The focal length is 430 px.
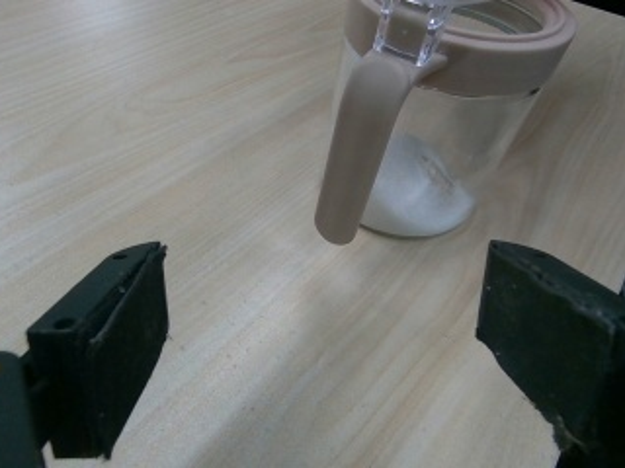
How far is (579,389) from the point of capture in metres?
0.07

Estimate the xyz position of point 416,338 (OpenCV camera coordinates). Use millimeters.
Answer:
(41, 41, 167)

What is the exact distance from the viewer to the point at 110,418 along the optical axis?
0.225ft

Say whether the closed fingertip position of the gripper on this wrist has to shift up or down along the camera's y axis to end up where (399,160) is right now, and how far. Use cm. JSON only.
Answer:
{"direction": "up", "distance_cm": 3.6}

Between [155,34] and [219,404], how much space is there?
0.906 ft

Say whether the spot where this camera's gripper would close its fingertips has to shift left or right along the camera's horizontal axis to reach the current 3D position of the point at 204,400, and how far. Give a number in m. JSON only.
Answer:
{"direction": "left", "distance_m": 0.040}

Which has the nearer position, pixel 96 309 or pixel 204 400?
pixel 96 309

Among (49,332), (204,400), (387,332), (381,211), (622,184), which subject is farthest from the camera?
(622,184)

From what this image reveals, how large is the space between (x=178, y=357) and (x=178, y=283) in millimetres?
32

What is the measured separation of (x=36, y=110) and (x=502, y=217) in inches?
10.25

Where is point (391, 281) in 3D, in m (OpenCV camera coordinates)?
(0.034, 0.021, 0.184)

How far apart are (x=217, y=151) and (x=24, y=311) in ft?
0.39

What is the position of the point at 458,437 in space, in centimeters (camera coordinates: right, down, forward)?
(4.9, 6.9, 14.4)

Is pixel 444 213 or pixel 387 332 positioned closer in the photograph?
pixel 387 332

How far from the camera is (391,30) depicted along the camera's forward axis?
0.402ft

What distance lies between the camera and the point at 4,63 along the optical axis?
0.26 m

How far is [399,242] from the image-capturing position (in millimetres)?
200

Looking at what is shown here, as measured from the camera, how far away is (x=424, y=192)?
0.595ft

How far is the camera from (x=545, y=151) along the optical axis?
26.5 cm

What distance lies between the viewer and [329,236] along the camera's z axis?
161mm

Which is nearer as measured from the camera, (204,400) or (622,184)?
(204,400)

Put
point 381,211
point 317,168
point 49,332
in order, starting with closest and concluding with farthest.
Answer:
point 49,332 → point 381,211 → point 317,168

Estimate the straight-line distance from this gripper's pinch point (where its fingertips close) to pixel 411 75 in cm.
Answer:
6.0

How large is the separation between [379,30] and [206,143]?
0.427ft

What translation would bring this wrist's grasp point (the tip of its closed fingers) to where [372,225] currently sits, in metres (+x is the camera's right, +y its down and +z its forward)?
(0.023, -0.012, 0.083)

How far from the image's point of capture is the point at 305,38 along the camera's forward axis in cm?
32.9

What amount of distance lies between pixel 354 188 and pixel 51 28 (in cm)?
28.6
